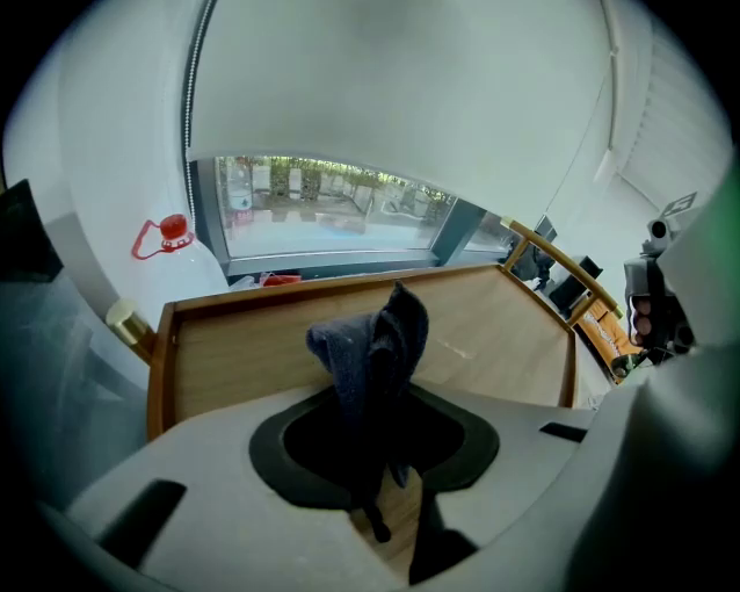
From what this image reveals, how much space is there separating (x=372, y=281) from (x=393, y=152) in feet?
0.97

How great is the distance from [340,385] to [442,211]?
2.957 feet

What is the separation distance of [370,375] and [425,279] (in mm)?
211

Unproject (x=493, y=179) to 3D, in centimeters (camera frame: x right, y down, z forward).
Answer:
(42.5, -39.9, 45.9)

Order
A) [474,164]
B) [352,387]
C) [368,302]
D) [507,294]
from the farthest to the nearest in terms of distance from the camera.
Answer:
[474,164] → [507,294] → [368,302] → [352,387]

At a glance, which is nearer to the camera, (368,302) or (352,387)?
(352,387)

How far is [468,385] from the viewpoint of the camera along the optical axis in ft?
0.49

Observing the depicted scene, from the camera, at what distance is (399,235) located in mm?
787

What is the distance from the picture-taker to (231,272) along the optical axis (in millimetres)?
424

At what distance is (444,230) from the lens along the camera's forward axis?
0.79m

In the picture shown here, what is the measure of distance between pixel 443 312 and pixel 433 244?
744mm

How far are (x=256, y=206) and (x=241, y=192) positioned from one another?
0.232 ft

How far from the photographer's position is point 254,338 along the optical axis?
0.12m

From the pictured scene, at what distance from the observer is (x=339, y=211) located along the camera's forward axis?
0.64 metres

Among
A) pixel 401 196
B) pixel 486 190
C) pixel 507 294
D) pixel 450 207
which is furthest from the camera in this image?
pixel 450 207

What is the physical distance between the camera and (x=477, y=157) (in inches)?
14.66

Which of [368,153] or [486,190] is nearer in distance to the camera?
[368,153]

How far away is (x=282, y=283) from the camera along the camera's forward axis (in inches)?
19.49

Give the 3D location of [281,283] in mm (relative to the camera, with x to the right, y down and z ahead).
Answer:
(-267, -36, 494)

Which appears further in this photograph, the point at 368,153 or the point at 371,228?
the point at 371,228

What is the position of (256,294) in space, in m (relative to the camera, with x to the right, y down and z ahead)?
(-0.100, -0.001, 0.140)

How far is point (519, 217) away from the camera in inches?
28.46

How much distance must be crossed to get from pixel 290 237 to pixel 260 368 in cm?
63.6
